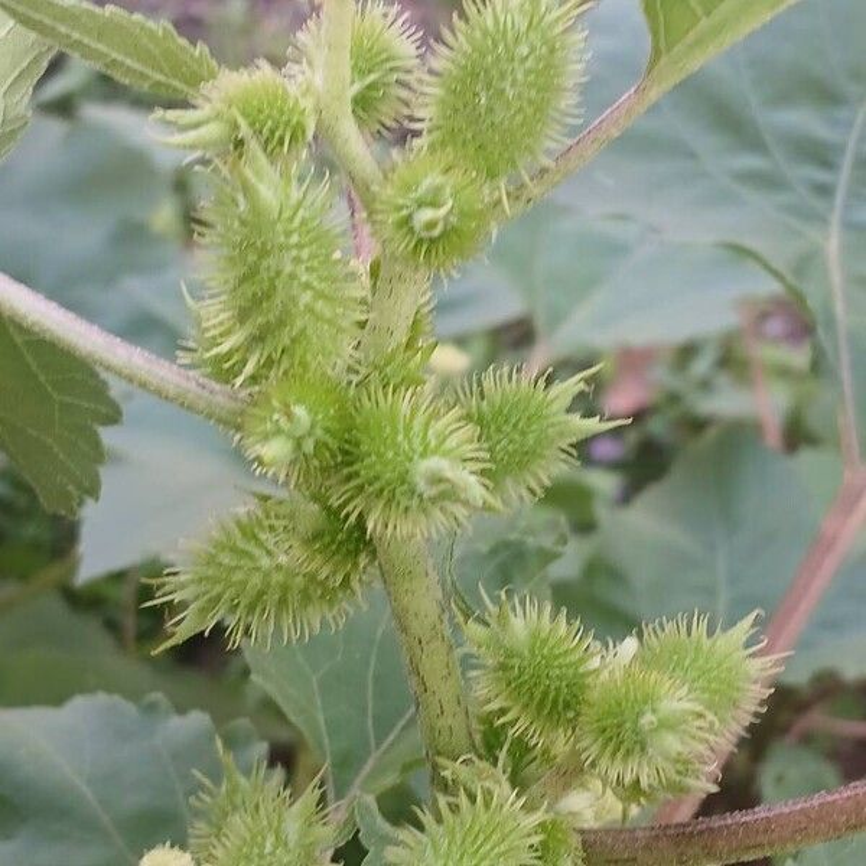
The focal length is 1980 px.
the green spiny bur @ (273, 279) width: 0.6 inches.
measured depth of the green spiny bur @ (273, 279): 7.2 inches.
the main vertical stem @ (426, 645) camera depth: 7.8 inches.
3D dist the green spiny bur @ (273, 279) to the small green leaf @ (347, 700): 3.5 inches.
